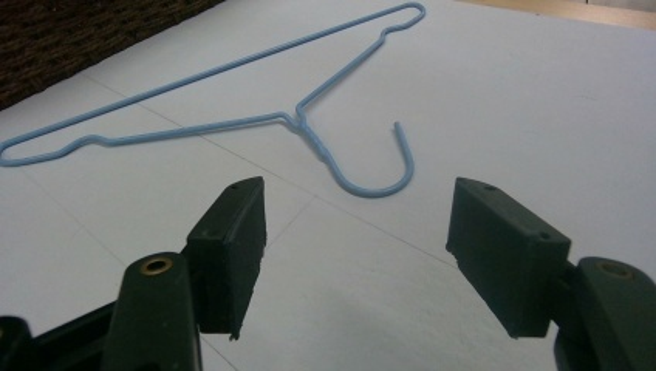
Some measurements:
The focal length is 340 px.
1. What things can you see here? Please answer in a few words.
Blue hanger, dark gripper jaws, white surface, brown woven item
2. From the camera, how far is the hook located at [373, 192] in m?
0.193
3. Please compare the point at [536, 181] and the point at [607, 27] and say which is nearer to the camera.
point at [536, 181]
4. For the point at [348, 180] and the point at [198, 286], whose distance to the camera is larger?
point at [348, 180]
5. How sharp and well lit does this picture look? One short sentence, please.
The picture is a bit soft and grainy, with dull, even lighting.
6. Range to the point at [618, 51] in m?
0.272
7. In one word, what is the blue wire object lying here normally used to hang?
Clothes
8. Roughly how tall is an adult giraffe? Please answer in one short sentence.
An adult giraffe is roughly 4.5 to 5.5 metres tall.
